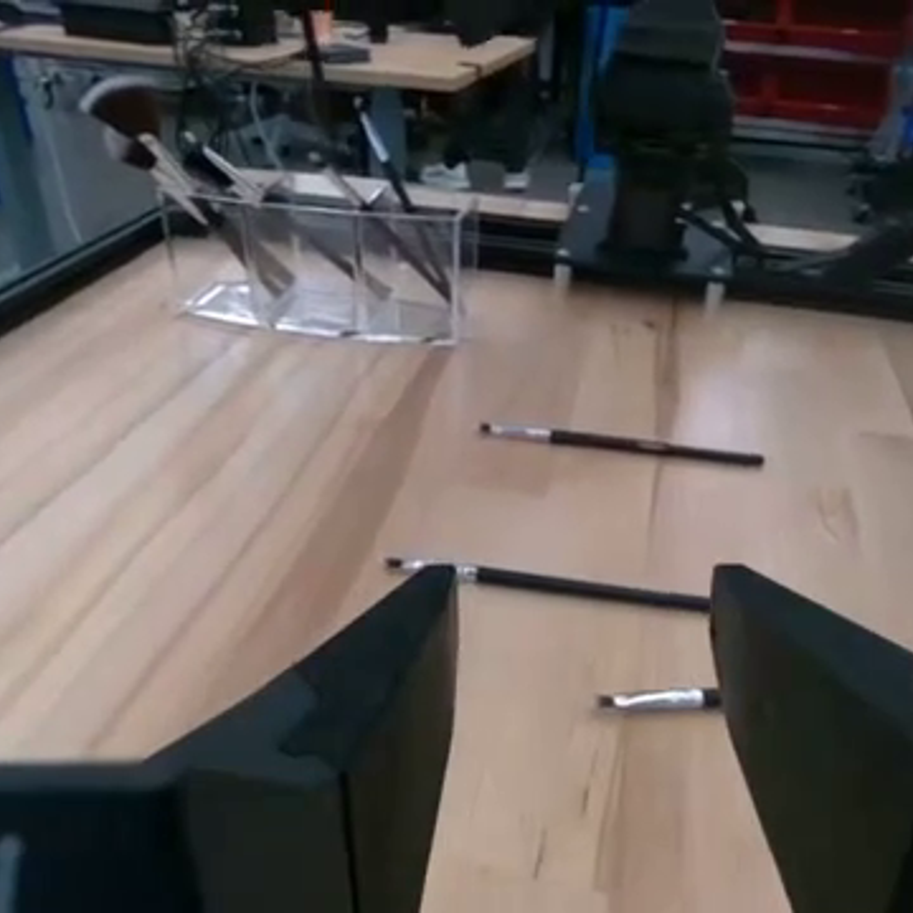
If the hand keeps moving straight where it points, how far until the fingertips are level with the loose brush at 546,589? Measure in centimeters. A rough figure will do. Looks like 19 centimeters.
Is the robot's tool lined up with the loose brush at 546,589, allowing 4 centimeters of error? No
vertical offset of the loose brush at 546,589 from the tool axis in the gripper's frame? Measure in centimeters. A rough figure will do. Move the gripper 10 centimeters down.
